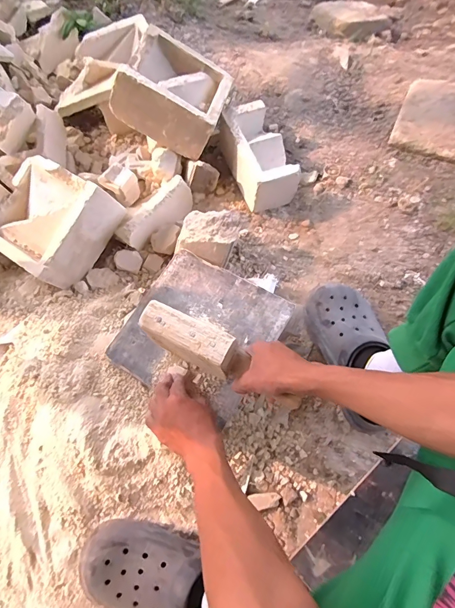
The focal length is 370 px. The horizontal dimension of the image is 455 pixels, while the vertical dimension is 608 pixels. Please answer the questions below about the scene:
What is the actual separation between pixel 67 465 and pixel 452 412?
519 millimetres

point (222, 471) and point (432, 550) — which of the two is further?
point (222, 471)

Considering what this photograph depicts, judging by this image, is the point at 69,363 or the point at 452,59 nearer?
the point at 69,363

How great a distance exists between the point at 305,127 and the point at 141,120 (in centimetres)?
38.6

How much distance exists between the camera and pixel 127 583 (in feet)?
1.536

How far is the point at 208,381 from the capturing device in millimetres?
599

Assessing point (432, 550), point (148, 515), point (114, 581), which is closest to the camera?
point (432, 550)

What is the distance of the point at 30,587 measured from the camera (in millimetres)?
510

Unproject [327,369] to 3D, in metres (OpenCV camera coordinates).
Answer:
(0.119, 0.079, 0.442)

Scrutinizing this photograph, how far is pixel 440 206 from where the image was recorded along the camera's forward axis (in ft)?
2.642

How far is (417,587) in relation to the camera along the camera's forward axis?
0.298 meters

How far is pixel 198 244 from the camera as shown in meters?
0.703

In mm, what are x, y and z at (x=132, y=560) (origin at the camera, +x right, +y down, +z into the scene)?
(-126, 340, 476)

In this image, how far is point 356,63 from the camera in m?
1.014

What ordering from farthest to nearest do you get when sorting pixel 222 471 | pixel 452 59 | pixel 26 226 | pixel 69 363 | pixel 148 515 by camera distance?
pixel 452 59 > pixel 26 226 > pixel 69 363 > pixel 148 515 > pixel 222 471

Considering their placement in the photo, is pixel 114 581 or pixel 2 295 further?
pixel 2 295

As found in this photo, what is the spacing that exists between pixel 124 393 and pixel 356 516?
15.22 inches

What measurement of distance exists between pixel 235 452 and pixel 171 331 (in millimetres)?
243

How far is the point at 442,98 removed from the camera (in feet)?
2.795

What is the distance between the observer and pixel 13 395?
60.7 cm

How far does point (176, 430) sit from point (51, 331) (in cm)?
32.5

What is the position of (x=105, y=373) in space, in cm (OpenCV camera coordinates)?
(-20.9, 12.0, 62.6)

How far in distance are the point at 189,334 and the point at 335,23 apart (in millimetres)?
1168
